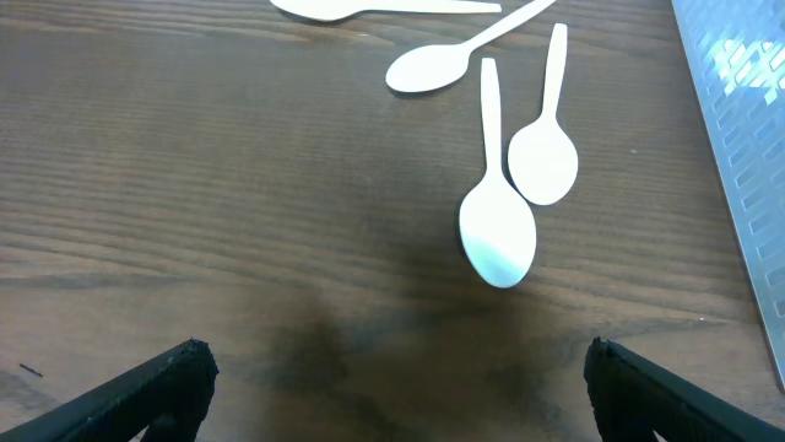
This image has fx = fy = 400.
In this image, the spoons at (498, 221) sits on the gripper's right.
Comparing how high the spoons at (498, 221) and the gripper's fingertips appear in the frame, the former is higher.
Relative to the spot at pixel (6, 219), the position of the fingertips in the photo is lower.
